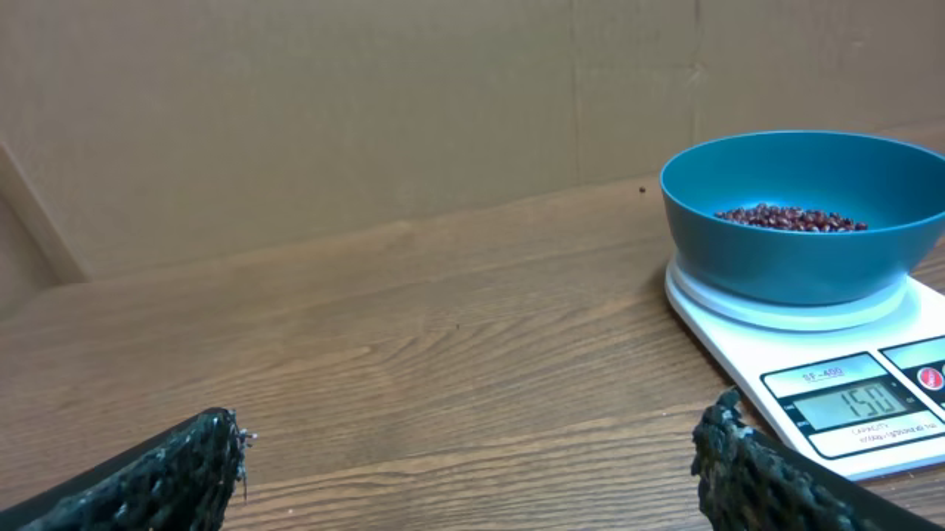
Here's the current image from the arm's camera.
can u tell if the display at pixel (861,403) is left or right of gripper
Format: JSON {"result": "right"}
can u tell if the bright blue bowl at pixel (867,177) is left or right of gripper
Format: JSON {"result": "right"}
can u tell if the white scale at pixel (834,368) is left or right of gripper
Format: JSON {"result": "right"}
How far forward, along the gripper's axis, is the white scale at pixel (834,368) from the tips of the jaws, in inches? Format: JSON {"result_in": 5.9}
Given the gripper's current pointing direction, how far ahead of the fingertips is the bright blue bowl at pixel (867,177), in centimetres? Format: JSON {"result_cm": 26.8}
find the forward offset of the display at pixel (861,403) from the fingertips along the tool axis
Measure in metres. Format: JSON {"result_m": 0.128}
